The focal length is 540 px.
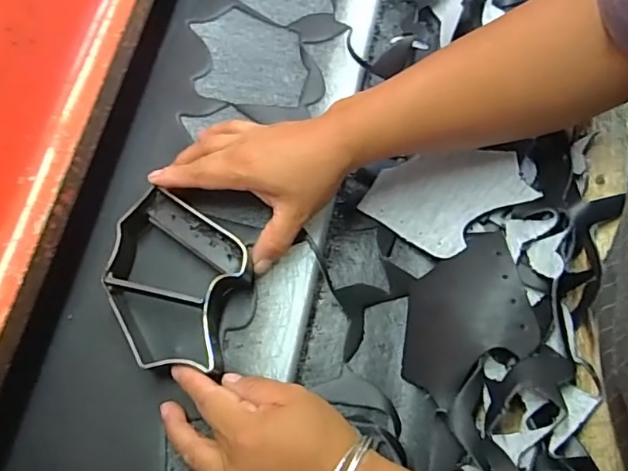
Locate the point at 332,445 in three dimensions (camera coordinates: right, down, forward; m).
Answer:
(0.011, 0.131, 0.337)

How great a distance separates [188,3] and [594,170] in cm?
41.5

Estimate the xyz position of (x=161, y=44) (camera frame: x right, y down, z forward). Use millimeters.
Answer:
(-150, -188, 531)

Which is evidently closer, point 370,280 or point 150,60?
point 370,280

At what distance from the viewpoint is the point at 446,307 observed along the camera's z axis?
0.414m

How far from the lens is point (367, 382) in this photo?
1.392 ft

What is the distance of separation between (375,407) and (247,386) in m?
0.104

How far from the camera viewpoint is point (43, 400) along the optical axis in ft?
1.332

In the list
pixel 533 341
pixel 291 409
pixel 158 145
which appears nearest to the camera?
pixel 291 409

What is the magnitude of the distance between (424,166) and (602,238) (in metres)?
0.152

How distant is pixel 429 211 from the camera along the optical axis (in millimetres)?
461

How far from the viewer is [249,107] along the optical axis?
49.4 centimetres

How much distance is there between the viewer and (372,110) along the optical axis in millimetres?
405

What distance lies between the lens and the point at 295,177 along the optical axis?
0.406 metres

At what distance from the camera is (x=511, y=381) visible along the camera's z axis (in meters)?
0.364

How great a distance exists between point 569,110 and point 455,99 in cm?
8.1

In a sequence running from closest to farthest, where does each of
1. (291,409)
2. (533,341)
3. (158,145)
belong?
(291,409), (533,341), (158,145)

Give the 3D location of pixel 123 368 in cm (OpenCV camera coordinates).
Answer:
(-14.6, 10.2, 41.3)

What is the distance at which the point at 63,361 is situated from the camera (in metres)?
0.416

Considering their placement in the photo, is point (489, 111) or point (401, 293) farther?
point (401, 293)

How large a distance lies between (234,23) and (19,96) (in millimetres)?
229

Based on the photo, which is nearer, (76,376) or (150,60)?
(76,376)

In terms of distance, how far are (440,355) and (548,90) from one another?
0.670 ft
